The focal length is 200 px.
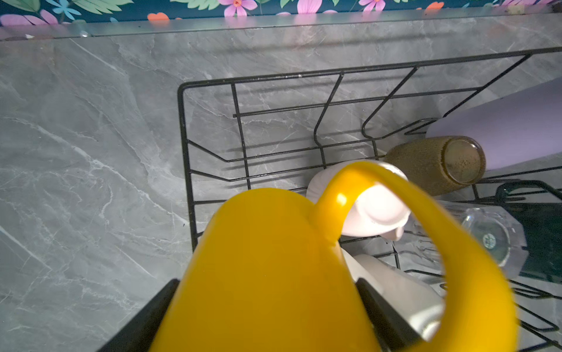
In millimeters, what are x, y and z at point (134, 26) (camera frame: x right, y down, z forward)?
(-220, -231, 319)

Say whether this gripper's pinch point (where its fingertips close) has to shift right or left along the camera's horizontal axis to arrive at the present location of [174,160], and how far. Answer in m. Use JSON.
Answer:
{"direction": "left", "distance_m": 0.136}

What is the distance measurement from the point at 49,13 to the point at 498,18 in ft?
2.50

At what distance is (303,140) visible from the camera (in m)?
0.30

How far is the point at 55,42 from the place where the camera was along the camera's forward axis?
0.29 m

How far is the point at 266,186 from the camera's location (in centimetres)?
28.8

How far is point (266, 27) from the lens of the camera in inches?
13.33

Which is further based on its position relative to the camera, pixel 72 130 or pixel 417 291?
pixel 72 130

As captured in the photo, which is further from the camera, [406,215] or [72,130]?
[72,130]

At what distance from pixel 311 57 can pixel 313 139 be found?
5.17 inches

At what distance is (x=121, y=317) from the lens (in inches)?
9.91

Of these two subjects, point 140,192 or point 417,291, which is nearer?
point 417,291

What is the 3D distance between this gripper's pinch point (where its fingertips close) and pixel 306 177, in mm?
216

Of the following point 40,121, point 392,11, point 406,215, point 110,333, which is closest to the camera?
point 406,215

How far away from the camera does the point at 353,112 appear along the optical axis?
31.7cm

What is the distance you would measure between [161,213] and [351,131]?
1.003 ft

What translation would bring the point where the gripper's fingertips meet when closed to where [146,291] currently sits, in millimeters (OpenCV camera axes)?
(-161, 88, 164)

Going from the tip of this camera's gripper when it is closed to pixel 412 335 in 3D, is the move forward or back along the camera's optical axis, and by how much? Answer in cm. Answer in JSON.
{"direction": "back", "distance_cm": 2.8}

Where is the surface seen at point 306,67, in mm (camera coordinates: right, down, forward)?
(60, -169, 320)

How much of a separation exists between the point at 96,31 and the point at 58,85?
99mm

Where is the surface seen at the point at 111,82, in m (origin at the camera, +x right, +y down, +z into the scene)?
(-0.233, -0.132, 0.289)

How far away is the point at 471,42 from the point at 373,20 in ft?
0.59

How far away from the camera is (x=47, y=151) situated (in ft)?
0.88

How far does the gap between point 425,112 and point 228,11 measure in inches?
14.44

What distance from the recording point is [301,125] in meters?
0.31

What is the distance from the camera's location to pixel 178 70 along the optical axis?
0.30 meters

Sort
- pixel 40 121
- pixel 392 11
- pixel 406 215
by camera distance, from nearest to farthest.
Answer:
pixel 406 215
pixel 40 121
pixel 392 11
